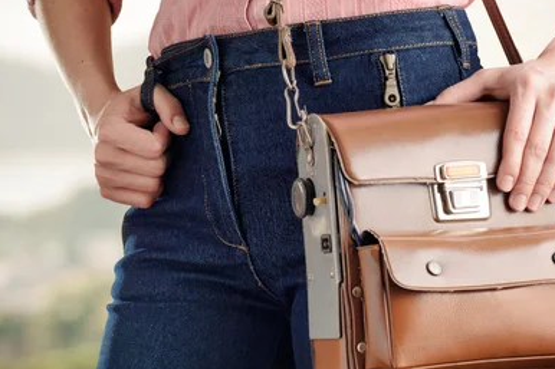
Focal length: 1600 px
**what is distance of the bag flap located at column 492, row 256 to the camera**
It's 4.3 ft away.

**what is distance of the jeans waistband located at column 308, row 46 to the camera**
It's 4.7 ft away.

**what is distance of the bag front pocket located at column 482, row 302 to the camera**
It's 4.3 ft away.

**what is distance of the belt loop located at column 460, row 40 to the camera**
It's 4.8 ft away.

